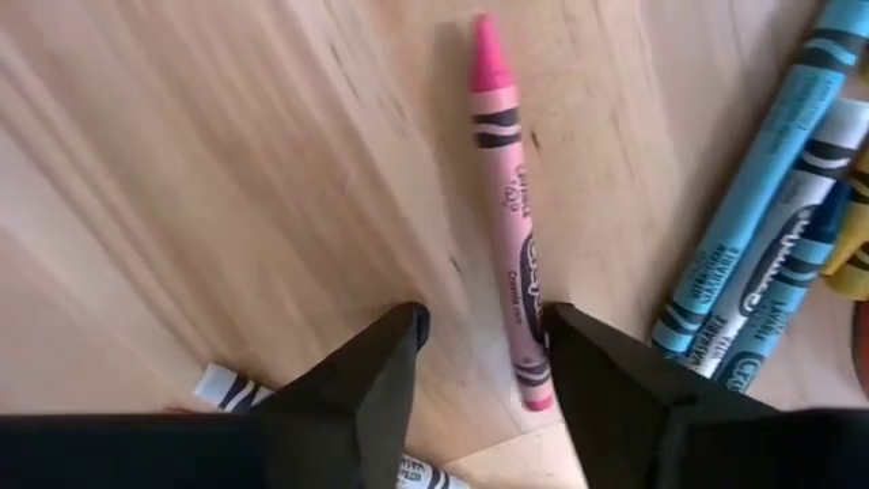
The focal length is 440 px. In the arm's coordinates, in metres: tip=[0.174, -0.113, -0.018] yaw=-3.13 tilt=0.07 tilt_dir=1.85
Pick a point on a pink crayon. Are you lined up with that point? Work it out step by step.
Pink crayon: pixel (509, 230)
Where the gripper would land: (485, 318)
Gap right in the image ~ 0.003 m
Gap up in the image ~ 0.026 m
Image right, in the arm's axes = (cos(yaw), sin(yaw)) = (cos(-3.13), sin(-3.13)) = (-1.000, -0.012)
Image up, in the arm's axes = (-sin(yaw), cos(yaw)) = (0.012, -1.000)
Move = gap right * image right + gap up * image up = 0.003 * (-1.000, -0.012) + 0.026 * (0.012, -1.000) = (-0.003, -0.026) m
New position = tip + move = (0.174, -0.113) + (-0.003, -0.026) = (0.171, -0.139) m
Length of the move = sqrt((-0.003)**2 + (-0.026)**2) = 0.026 m
Lined up (within 0.02 m)? 0.026 >= 0.02, so no
